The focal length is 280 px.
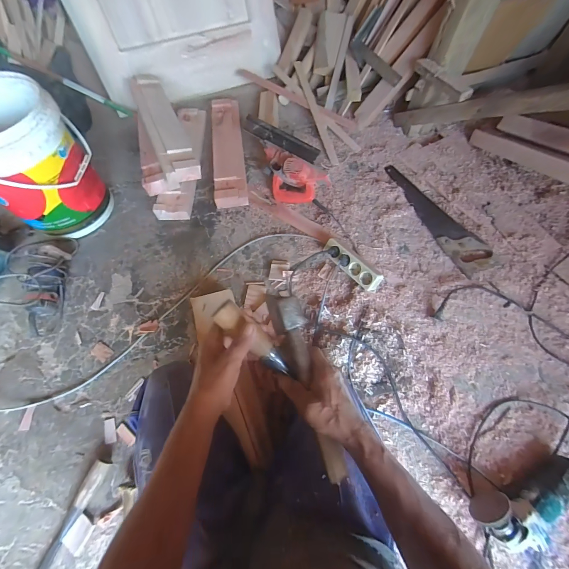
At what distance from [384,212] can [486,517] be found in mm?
843

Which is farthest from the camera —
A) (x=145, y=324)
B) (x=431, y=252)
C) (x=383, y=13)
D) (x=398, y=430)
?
(x=383, y=13)

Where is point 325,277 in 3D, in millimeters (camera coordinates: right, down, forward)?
(127, -21, 868)

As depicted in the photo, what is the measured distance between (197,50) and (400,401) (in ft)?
4.984

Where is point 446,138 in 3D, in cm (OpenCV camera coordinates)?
(63.8, -57.5, 110.2)

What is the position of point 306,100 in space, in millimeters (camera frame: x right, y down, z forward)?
(93, -768, 1168)

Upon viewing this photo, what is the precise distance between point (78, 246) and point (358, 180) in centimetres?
101.8

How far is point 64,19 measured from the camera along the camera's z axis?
109.8cm

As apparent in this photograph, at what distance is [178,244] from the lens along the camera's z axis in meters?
0.937

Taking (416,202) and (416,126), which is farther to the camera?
(416,126)

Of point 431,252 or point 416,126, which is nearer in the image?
point 431,252

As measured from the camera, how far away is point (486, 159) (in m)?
1.035

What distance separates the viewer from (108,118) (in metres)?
1.199

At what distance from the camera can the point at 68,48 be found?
1.134 m

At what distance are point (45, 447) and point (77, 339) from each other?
0.891 feet

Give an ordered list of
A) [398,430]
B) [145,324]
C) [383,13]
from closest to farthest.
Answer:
[398,430], [145,324], [383,13]

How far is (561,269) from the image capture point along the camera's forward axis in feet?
2.729

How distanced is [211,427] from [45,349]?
0.727m

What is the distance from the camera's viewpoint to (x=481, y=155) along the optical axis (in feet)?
3.438

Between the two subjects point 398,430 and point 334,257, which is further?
point 334,257

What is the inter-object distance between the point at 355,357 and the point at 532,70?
1.458 m

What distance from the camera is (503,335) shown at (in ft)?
2.616

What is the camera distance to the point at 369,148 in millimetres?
1126
